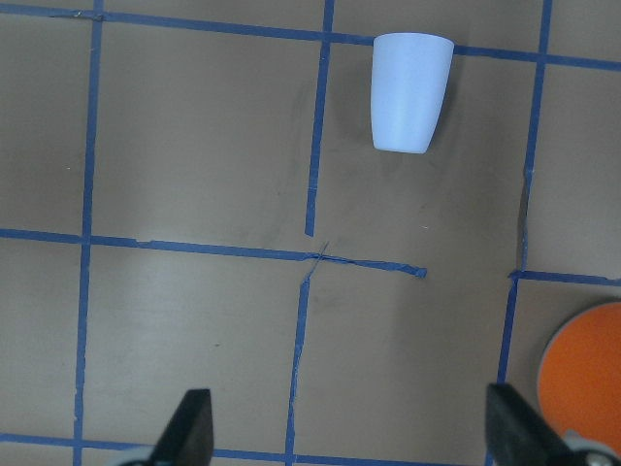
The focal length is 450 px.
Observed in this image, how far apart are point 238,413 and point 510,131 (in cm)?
44.2

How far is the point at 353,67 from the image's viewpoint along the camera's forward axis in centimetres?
49.1

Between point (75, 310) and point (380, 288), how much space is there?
0.34 meters

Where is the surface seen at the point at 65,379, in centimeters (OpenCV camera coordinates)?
(-27.8, 16.3, 50.8)

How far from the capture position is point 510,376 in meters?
0.52

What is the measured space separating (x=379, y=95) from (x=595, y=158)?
26.4cm

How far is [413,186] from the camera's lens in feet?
1.65

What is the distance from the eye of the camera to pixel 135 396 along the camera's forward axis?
0.51m

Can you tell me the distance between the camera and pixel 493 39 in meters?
0.49

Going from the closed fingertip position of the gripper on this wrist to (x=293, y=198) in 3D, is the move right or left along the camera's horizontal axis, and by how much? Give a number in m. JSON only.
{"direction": "left", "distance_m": 0.032}

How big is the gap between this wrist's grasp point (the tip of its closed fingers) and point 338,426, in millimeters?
397

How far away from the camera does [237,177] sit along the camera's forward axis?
1.624 feet

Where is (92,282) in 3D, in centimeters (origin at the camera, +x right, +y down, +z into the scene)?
(-24.3, 5.4, 50.0)

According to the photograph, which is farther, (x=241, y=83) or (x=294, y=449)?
(x=294, y=449)

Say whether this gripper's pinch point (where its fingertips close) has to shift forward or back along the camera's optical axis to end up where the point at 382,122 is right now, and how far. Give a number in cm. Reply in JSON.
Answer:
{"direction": "forward", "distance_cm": 28.3}

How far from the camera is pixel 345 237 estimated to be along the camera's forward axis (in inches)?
19.84

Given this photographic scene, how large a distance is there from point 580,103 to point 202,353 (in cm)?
50.7

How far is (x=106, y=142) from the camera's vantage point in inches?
19.21

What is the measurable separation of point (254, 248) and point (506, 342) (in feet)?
1.01

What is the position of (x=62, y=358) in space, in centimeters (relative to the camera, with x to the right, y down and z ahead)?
(-28.0, 13.9, 50.6)

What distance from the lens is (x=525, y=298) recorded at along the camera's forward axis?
51.5 centimetres

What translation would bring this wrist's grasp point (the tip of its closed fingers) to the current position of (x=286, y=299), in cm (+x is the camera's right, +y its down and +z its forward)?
(-4.0, 1.5, 34.7)

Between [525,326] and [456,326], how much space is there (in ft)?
0.26
